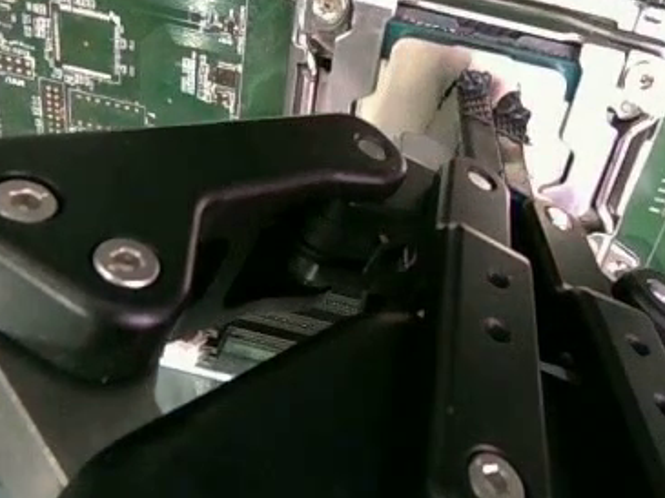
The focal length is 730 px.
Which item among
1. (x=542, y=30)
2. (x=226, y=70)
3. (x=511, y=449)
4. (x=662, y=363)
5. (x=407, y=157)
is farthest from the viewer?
(x=226, y=70)

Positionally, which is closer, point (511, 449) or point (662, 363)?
point (511, 449)

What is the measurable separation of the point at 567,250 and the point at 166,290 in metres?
0.07

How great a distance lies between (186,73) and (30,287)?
11.4 centimetres

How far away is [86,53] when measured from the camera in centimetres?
17.9

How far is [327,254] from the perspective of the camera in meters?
0.11

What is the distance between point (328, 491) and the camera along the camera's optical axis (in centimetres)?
6.6

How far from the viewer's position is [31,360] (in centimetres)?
7.4

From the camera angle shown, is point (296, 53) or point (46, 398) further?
point (296, 53)

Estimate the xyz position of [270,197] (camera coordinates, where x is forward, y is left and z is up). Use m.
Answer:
(0.096, 0.008, 0.007)

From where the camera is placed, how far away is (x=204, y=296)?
0.10 m

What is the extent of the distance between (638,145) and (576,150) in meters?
0.01

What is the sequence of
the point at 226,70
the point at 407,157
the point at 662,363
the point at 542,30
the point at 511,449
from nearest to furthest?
the point at 511,449
the point at 662,363
the point at 407,157
the point at 542,30
the point at 226,70

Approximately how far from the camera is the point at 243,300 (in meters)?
0.10

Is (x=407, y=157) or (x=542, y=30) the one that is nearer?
(x=407, y=157)

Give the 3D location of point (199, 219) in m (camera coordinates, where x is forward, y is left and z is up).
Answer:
(0.084, 0.015, 0.003)

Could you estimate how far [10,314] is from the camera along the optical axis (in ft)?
0.24

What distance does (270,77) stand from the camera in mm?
170

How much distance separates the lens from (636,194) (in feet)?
0.54

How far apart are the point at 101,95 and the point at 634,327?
141mm

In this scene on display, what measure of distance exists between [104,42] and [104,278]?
12.0 cm

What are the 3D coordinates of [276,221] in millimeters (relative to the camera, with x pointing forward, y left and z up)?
(108, 8, 4)

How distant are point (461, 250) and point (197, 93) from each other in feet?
0.34
